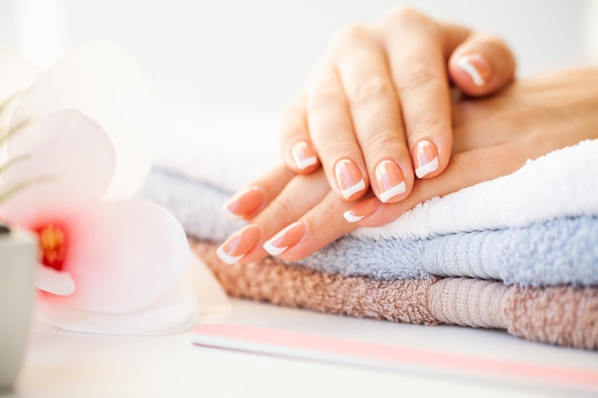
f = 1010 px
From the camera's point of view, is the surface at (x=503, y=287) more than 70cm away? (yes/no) no
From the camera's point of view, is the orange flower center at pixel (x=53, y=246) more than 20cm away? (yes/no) yes
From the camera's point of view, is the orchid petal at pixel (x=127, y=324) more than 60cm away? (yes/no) no
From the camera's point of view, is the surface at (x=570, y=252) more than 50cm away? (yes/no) no
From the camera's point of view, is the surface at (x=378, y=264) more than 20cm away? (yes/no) yes
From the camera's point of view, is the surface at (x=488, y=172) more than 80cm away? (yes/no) no
